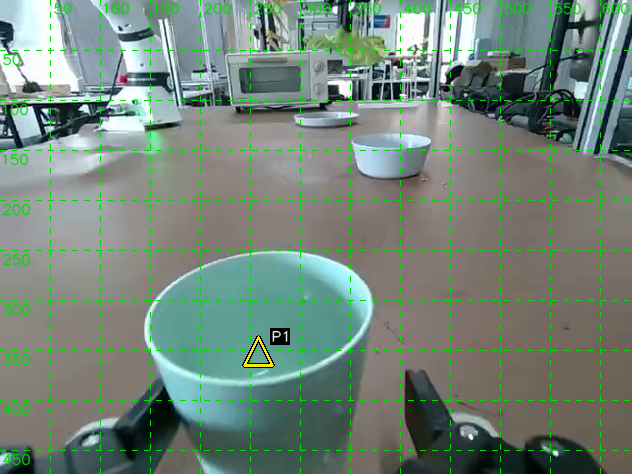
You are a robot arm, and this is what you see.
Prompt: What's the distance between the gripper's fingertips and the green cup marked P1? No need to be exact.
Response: 0.02 m

